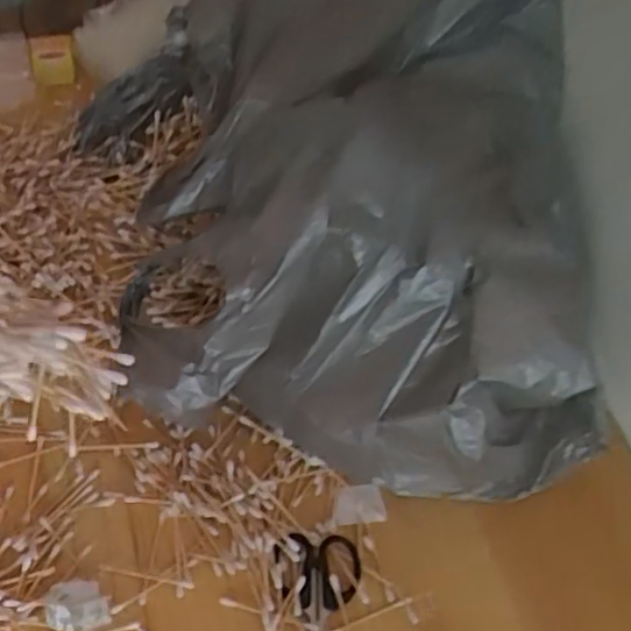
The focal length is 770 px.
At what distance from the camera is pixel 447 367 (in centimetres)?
51.0

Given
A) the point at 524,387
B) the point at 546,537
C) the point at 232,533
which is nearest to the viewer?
the point at 524,387

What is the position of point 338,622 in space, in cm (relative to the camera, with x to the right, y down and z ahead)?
(1.7, 21.4, 52.0)

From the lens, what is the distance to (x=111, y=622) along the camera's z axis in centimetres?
49.2

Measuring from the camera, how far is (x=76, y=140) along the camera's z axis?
0.745 m

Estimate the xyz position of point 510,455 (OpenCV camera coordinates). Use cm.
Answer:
(14.3, 10.5, 57.8)

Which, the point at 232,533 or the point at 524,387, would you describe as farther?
the point at 232,533

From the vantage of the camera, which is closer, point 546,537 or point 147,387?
point 147,387

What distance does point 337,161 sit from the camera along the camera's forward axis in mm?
467

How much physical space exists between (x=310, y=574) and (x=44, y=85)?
0.583m

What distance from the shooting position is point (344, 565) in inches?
21.27

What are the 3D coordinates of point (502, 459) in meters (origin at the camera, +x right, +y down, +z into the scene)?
(0.137, 0.107, 0.576)

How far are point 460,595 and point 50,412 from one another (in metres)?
0.357

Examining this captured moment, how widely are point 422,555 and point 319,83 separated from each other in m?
0.376

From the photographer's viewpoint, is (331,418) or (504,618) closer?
(331,418)

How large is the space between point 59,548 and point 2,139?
424mm

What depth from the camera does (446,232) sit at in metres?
0.516

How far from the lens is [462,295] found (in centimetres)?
51.2

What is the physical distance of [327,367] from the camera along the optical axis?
542 millimetres

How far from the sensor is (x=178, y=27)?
2.344 ft

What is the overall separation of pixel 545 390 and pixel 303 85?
27.9 centimetres

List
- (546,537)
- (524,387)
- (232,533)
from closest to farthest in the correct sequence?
(524,387), (232,533), (546,537)

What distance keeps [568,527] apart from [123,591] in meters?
0.340
